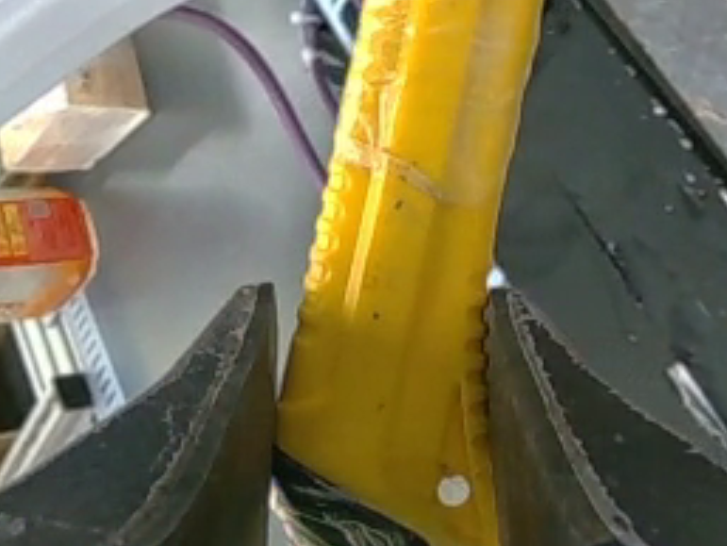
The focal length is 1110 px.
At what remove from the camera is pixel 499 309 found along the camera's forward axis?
0.13m

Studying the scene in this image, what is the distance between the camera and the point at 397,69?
0.14 metres

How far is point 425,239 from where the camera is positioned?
0.453ft

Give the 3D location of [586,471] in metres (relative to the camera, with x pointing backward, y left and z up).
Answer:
(-0.086, -0.017, -0.015)

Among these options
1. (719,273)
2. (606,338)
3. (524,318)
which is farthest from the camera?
(606,338)

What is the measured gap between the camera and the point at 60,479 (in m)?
0.09

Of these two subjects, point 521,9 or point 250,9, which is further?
point 250,9

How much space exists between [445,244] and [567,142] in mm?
364

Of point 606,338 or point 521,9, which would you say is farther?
point 606,338

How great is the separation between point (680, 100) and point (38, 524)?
413 mm

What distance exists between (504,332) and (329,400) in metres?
0.03

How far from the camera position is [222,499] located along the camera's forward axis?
0.268ft

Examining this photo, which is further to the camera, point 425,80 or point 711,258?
point 711,258

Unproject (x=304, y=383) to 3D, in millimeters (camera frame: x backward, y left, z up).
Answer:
(-139, 7, -13)

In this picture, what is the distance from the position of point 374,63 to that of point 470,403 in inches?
1.74

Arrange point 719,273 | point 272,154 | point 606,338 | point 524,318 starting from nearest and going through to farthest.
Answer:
point 524,318, point 719,273, point 606,338, point 272,154

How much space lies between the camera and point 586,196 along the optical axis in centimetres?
48.3

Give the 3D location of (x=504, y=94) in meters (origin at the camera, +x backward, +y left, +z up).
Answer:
(-0.138, -0.018, 0.023)

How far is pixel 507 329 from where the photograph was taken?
122mm

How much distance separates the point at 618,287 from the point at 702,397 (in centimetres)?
5.8

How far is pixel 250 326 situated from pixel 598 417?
0.142ft

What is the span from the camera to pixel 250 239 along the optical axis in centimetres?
68.4

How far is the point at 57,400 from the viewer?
838 mm
